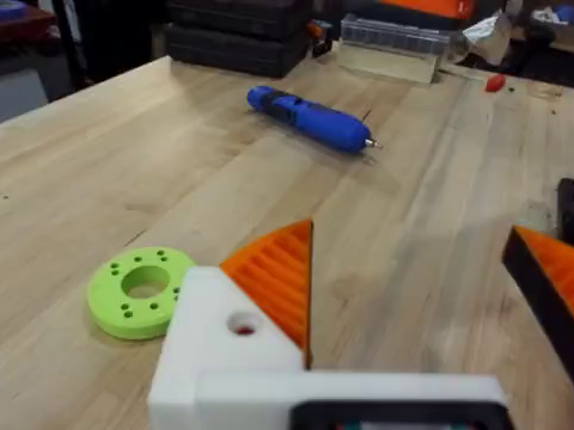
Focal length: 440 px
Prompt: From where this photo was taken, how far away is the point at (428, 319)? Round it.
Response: 36 cm

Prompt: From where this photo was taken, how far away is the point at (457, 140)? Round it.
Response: 63 cm

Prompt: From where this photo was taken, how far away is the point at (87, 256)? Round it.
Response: 41 cm

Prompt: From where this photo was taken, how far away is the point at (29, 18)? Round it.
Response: 142 cm

